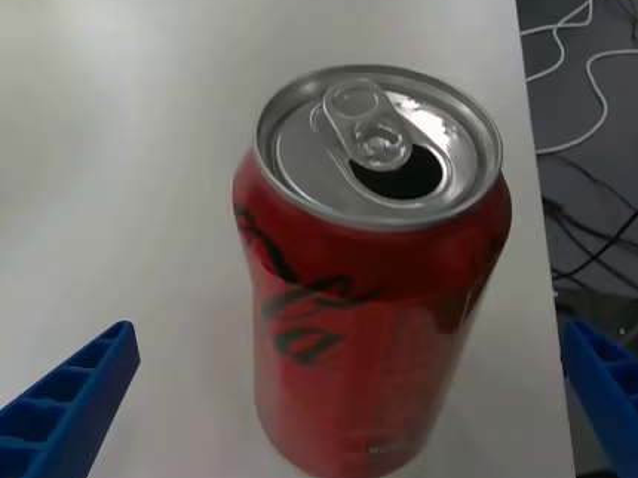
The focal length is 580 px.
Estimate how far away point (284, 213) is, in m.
0.118
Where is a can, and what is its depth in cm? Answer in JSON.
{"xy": [370, 235], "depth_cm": 11.4}
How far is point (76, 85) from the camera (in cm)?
34.4
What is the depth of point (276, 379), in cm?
15.4
